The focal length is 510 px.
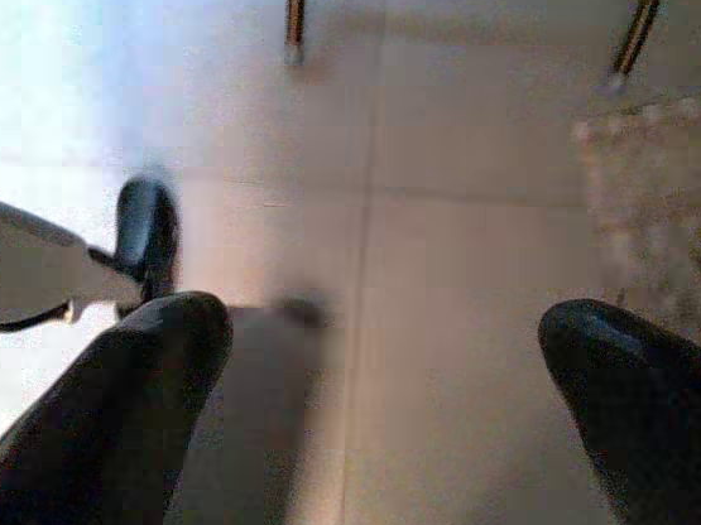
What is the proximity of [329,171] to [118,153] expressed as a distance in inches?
9.93

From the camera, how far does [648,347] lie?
7.5 cm

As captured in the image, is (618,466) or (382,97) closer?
(618,466)

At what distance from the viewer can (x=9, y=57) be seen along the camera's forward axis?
0.59 m

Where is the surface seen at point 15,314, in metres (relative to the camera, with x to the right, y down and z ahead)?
(-0.251, 0.039, 0.381)

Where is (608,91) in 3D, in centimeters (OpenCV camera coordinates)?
(32.4, -21.5, 64.5)

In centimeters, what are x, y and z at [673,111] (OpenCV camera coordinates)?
(41.1, -19.2, 65.2)

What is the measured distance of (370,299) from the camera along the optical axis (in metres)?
0.63

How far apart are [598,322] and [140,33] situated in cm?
65.4

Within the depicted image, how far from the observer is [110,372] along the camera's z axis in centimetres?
6.7

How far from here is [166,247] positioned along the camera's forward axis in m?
0.61

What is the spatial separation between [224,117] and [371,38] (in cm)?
20.1

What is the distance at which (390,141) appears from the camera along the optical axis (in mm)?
623

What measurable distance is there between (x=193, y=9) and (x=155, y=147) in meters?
0.17

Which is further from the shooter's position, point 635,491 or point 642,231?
point 642,231

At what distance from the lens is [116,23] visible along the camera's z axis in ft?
1.97

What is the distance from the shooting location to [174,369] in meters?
0.08

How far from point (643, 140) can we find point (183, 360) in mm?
716

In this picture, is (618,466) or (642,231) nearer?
(618,466)

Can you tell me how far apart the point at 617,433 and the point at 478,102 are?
604 mm

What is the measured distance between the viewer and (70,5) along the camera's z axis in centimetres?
59.6
